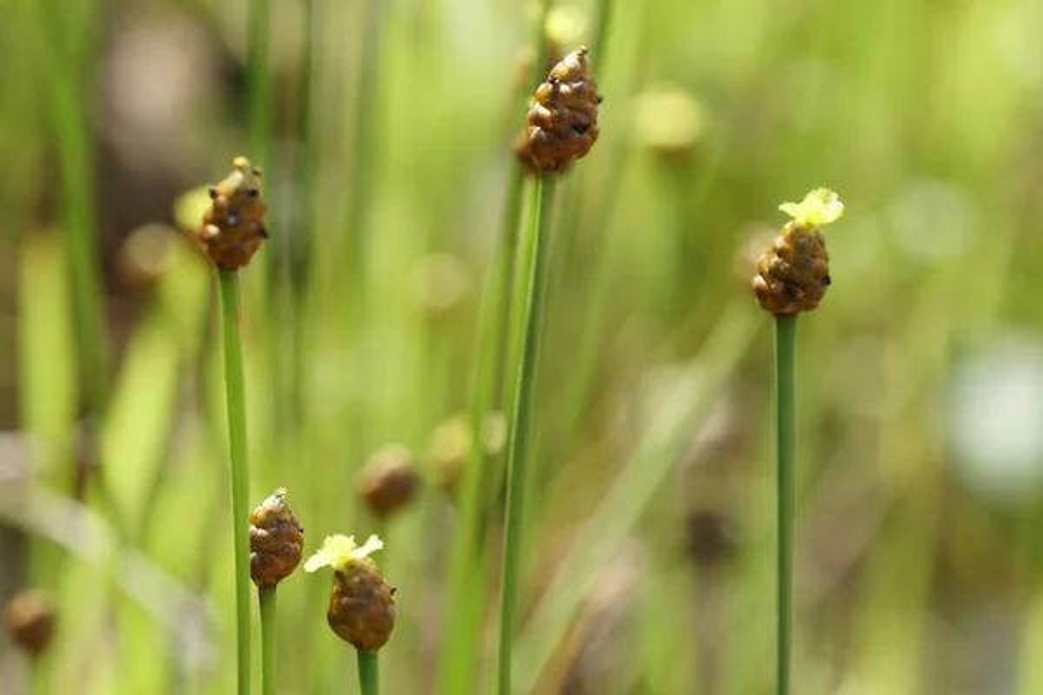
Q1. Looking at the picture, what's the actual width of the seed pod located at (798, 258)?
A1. Approximately 0.9 centimetres

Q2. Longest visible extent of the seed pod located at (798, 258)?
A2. Approximately 2.0 centimetres

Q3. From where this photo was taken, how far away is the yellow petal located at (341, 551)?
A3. Approximately 33.0 centimetres

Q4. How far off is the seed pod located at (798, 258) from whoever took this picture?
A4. Approximately 33.6 centimetres

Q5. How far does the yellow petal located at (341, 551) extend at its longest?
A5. Approximately 1.1 centimetres

